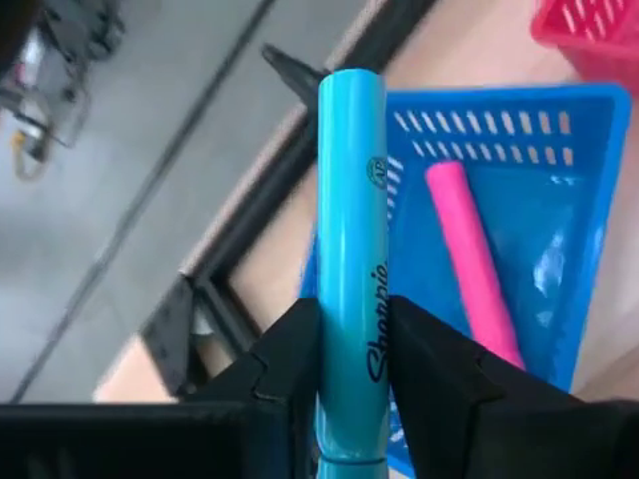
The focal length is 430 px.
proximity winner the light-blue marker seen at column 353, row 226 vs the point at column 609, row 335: The light-blue marker seen at column 353, row 226.
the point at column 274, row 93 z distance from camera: 1593 mm.
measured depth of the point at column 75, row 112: 2553 mm.
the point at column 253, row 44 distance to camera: 1724 mm.
